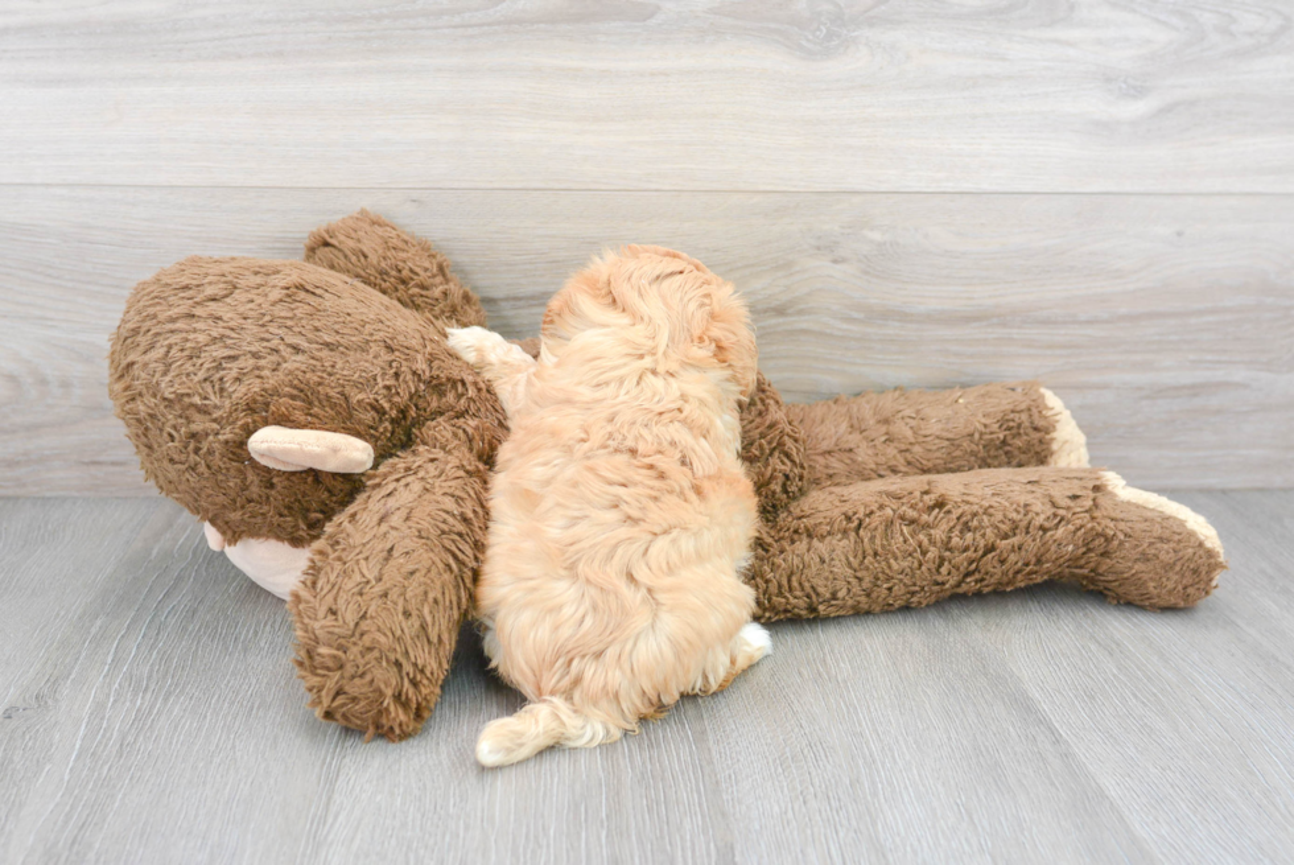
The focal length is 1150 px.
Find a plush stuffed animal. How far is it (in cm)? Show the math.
Pixel: (419, 441)
Edge pixels: (118, 410), (1219, 544)
Span in pixels = √((1219 − 118)² + (544 − 410)²) = 1109 px
Real span ≈ 60.8 cm
Depth = focal length × real span / span in pixels = 1150 × 60.8 / 1109 = 63.0 cm
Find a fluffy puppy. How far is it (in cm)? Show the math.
Pixel: (619, 503)
Edge pixels: (588, 745), (651, 250)
Span in pixels = √((651 − 588)² + (745 − 250)²) = 499 px
Real span ≈ 25.4 cm
Depth = focal length × real span / span in pixels = 1150 × 25.4 / 499 = 58.5 cm
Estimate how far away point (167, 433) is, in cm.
60.1
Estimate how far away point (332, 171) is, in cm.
72.1
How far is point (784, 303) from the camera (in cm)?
77.1
